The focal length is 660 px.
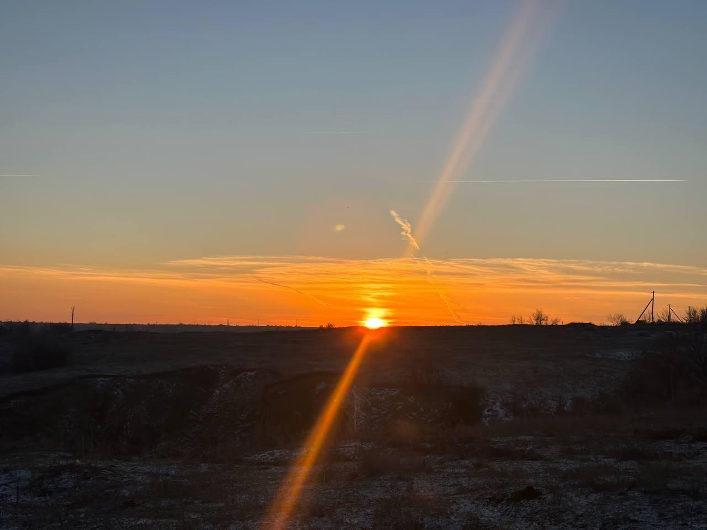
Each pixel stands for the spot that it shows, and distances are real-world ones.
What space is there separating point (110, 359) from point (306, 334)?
20.3m

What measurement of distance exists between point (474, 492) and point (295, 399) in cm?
1767

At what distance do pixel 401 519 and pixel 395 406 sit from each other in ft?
58.8

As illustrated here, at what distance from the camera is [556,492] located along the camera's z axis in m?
13.6

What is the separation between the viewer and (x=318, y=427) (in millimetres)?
29125

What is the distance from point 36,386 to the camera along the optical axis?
33344mm

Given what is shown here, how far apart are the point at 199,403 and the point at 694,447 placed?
21724 millimetres

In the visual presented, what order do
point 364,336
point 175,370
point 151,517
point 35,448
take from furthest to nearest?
point 364,336, point 175,370, point 35,448, point 151,517

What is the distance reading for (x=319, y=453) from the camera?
21.0m

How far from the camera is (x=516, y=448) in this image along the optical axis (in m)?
20.4

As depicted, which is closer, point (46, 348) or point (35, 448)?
point (35, 448)

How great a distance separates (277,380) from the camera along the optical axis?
3400cm

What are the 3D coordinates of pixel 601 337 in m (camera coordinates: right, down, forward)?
(19.16, 5.62, 51.44)

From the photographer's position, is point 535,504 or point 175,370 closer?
point 535,504

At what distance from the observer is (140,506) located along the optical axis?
1460 centimetres

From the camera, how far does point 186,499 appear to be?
49.8ft

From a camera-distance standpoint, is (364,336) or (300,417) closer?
(300,417)

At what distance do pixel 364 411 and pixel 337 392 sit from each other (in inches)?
86.2

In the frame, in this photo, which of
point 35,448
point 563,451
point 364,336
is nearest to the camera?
point 563,451

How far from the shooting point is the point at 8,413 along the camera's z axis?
29609 millimetres

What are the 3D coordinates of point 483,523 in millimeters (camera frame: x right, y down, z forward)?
(2407, 4799, 12359)

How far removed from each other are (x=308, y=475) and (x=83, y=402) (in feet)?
57.9

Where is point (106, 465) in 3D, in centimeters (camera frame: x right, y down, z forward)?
(-709, 576, 1908)
